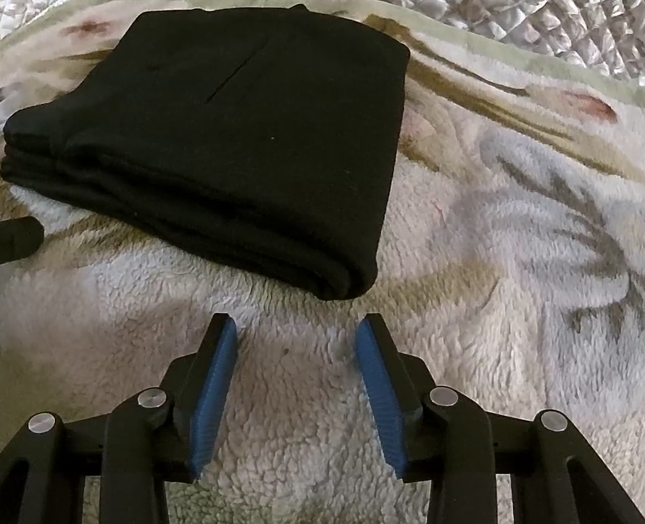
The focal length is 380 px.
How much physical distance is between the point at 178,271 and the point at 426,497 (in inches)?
4.45

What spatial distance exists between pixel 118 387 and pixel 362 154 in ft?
0.40

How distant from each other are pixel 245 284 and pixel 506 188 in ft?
0.45

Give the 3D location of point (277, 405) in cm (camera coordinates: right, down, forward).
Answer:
(-1.3, 4.4, 10.9)

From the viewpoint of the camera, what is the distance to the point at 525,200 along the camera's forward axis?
0.17 m

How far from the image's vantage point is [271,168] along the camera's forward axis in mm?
128

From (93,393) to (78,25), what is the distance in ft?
1.30

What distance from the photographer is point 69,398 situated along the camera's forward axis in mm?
100

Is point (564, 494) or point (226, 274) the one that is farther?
point (226, 274)

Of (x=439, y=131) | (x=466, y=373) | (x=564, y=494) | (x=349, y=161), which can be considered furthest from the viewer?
(x=439, y=131)

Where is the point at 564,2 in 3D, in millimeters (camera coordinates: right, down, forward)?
(287, -285, 292)

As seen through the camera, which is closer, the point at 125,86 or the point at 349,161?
the point at 349,161

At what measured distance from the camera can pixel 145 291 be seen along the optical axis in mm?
127

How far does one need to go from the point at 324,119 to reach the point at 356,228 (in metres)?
0.06

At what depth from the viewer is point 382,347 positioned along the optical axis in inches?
3.95

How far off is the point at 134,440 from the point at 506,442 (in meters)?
0.08

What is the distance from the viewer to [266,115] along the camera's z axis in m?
0.15

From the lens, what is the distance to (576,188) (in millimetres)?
182

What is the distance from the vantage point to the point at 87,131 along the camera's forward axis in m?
0.13

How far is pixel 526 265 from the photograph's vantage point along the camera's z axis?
146 millimetres

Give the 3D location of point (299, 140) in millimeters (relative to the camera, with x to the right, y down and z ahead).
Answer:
(-8, -46, 140)

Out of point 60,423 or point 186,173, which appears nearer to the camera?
point 60,423

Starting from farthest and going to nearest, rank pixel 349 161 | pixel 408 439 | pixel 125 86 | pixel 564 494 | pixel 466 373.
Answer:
1. pixel 125 86
2. pixel 349 161
3. pixel 466 373
4. pixel 408 439
5. pixel 564 494
